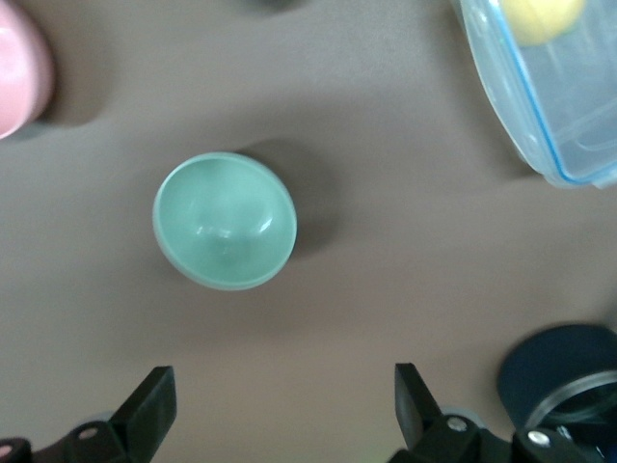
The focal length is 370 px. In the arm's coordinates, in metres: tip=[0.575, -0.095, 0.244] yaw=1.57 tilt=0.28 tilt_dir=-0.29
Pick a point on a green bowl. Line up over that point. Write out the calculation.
Green bowl: pixel (224, 214)
Going straight down, the gripper lands at: (317, 200)
Gap right in the image ~ -0.099 m
Gap up in the image ~ -0.014 m
Image right, in the arm's axes = (cos(yaw), sin(yaw)) = (cos(1.57), sin(1.57)) = (0.001, 1.000)
Image up, in the arm's axes = (-sin(yaw), cos(yaw)) = (-1.000, 0.001)
Move = gap right * image right + gap up * image up = -0.099 * (0.001, 1.000) + (-0.014) * (-1.000, 0.001) = (0.014, -0.099) m
Target = tip + move = (0.575, -0.095) + (0.014, -0.099) = (0.589, -0.194) m
Length of the move = sqrt(0.014**2 + (-0.099)**2) = 0.100 m
Lined up before moving (within 0.02 m)? 0.100 >= 0.02, so no
